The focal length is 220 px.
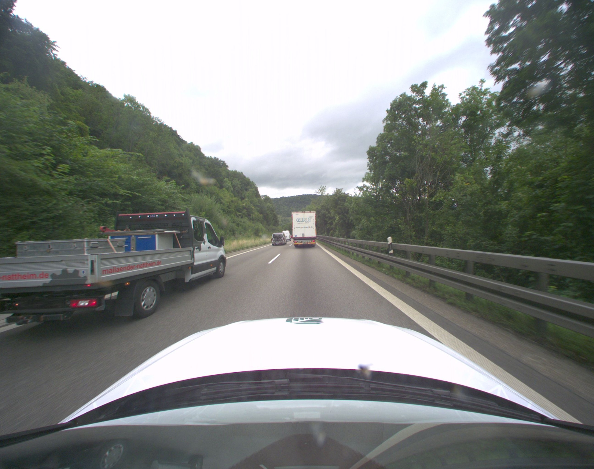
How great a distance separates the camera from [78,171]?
949 cm

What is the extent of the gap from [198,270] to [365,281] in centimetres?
501

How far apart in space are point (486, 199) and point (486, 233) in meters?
1.80

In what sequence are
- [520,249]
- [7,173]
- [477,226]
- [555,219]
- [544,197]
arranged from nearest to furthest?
[7,173]
[555,219]
[544,197]
[520,249]
[477,226]

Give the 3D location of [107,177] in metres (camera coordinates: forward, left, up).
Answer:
(11.17, 9.74, 2.76)

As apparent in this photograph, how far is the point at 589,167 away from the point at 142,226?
39.4 feet

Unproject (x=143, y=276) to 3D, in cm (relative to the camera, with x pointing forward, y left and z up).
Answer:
(494, 351, -95)

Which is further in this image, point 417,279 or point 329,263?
point 329,263

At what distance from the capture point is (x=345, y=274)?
8139mm

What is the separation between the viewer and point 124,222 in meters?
4.75

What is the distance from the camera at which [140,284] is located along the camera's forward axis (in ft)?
15.9

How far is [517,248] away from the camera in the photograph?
9845 mm

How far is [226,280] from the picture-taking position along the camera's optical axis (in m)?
7.44

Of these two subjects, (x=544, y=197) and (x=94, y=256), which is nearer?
(x=94, y=256)

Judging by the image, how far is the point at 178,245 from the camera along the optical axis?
5.48m

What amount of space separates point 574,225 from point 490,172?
6.77 meters

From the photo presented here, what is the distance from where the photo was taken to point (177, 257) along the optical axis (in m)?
5.40

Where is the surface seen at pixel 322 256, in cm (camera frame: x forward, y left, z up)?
(1491, -143, -155)

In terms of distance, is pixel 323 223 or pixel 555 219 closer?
pixel 555 219

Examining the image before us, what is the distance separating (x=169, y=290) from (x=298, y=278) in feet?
12.6

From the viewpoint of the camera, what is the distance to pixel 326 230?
6671cm

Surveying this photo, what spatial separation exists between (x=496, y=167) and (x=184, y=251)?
14.5m

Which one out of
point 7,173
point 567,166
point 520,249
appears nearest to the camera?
point 7,173
